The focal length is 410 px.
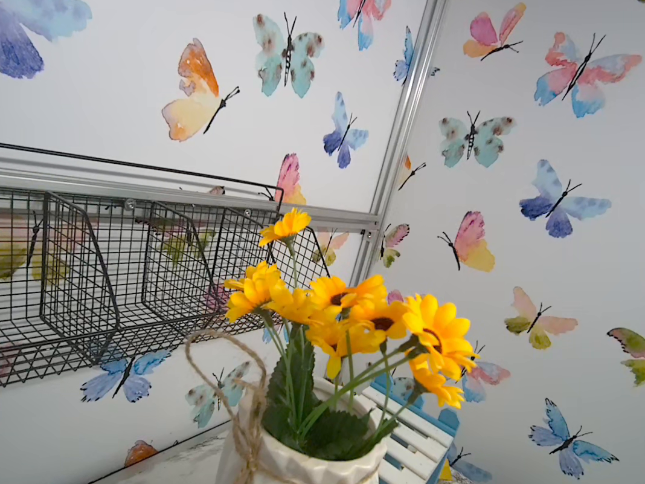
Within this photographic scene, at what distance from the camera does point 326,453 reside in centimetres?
19.7

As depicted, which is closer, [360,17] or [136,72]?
[136,72]

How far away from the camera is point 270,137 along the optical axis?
657 mm

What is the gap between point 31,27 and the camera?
386 mm

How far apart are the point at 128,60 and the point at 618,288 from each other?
0.825m

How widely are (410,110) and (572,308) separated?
497 millimetres

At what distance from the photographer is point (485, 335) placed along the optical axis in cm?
84.9

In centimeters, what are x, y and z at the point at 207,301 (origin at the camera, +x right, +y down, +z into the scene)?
(-17.9, 8.9, 62.2)

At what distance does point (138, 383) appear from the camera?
0.583 metres

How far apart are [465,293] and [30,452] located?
0.790 metres

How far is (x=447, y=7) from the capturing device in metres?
0.907

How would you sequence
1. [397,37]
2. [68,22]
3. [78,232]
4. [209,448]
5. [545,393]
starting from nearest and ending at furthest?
[68,22] < [78,232] < [209,448] < [545,393] < [397,37]

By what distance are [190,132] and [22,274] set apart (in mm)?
250

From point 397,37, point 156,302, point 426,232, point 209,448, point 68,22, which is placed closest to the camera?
point 68,22

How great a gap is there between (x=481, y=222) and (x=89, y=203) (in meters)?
0.713

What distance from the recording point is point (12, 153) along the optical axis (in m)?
0.390

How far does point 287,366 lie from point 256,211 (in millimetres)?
444

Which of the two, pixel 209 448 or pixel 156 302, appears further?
pixel 209 448

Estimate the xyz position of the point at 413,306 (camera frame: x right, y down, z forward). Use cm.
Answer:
(3.8, 2.6, 16.8)

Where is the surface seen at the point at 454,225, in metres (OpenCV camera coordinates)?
(0.283, -0.029, 0.889)

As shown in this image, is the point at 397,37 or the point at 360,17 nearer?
the point at 360,17

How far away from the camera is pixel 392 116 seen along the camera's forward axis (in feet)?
3.031

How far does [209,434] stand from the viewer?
70.8 cm
